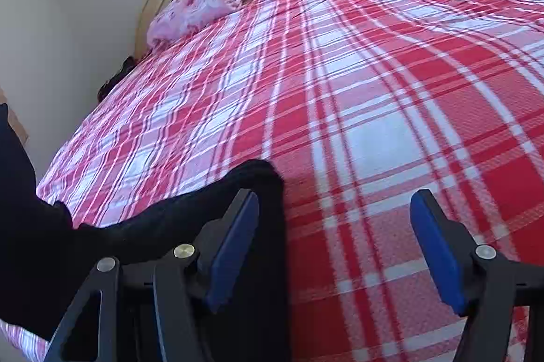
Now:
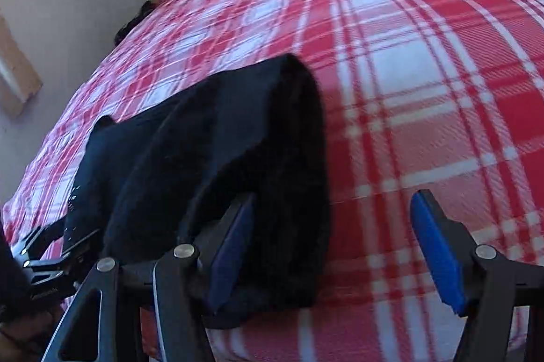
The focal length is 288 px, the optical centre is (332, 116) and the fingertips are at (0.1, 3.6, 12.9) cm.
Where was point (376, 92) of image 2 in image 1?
[353, 177]
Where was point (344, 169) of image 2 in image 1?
[323, 265]
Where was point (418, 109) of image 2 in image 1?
[399, 193]
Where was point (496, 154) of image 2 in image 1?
[484, 236]
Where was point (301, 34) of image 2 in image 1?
[276, 106]
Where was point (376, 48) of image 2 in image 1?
[352, 124]
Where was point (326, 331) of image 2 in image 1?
out of view
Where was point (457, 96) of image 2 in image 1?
[439, 175]
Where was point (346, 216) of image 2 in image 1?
[328, 312]
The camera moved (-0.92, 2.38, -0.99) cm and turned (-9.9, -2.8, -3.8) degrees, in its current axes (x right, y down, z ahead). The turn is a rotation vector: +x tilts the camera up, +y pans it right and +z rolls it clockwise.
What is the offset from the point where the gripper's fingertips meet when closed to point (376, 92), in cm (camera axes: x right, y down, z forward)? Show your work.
Same point in image 1: (353, 177)
Lens distortion: small
Corrected for the turn = (353, 177) rotated by (9.9, 2.8, 3.8) degrees = (364, 128)
Shift in y = 128 - 92 = 36 px
Pixels from centre = 128 - 116 = 12 px
Depth = (focal length × move down - pixels from centre × move ahead) / shift = (288 × 2.38 - 12 × (-0.99)) / 36 = (685.44 - (-11.88)) / 36 = 697.32 / 36 = 19.4 cm
Right of the camera = (x - centre x) × depth / focal length = (376 - 332) × 19.4 / 288 = 3.0 cm
Down from the camera = (y - centre y) × depth / focal length = (92 - 116) × 19.4 / 288 = -1.6 cm
From the fingertips = (right, down, depth) - fingertips = (3.0, -1.6, 19.4) - (0.1, 3.6, 12.9) = (2.9, -5.2, 6.5) cm
Is that point where the fingertips would close? no
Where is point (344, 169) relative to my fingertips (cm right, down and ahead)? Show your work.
Same point in image 1: (323, 265)
Lens distortion: too large to triangulate
Estimated depth ≈ 16.1 cm
Right of the camera = (x - centre x) × depth / focal length = (344 - 332) × 16.1 / 288 = 0.7 cm
Down from the camera = (y - centre y) × depth / focal length = (169 - 116) × 16.1 / 288 = 3.0 cm
From the fingertips = (right, down, depth) - fingertips = (0.7, 3.0, 16.1) - (0.1, 3.6, 12.9) = (0.6, -0.6, 3.2) cm
Is that point where the fingertips would close? no
